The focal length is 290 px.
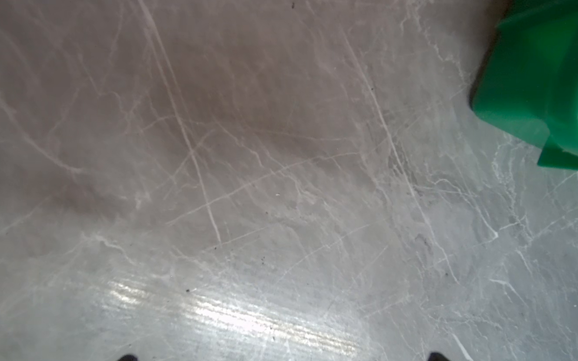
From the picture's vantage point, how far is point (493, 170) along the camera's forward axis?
0.174 meters

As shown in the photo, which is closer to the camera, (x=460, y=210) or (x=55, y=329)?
(x=55, y=329)

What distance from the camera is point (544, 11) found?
0.127 metres

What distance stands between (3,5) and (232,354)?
0.173 m

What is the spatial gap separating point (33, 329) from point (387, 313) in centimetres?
18.4

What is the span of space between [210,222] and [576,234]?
0.786 ft

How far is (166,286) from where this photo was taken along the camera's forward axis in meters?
0.140

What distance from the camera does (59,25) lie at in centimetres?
11.7

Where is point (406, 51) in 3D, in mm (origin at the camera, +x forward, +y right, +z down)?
(151, 58, -59)

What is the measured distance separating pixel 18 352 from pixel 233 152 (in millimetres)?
133

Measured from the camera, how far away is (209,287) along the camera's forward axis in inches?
5.72

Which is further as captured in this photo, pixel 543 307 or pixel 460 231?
pixel 543 307

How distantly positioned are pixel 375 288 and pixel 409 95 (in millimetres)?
102

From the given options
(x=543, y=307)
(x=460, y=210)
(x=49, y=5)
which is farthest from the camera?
(x=543, y=307)

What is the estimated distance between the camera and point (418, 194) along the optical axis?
6.51 inches

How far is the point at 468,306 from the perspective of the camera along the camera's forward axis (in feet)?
0.613

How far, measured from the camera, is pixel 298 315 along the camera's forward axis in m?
0.159

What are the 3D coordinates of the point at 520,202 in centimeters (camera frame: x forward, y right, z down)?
(18.3, 14.3, 1.4)

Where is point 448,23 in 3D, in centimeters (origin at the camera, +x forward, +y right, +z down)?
(15.4, 8.0, -7.3)

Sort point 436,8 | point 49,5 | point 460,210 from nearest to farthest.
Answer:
point 49,5
point 436,8
point 460,210

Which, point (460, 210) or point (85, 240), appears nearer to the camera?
point (85, 240)

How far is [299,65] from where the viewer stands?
0.140 metres

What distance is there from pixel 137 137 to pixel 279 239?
0.261 ft
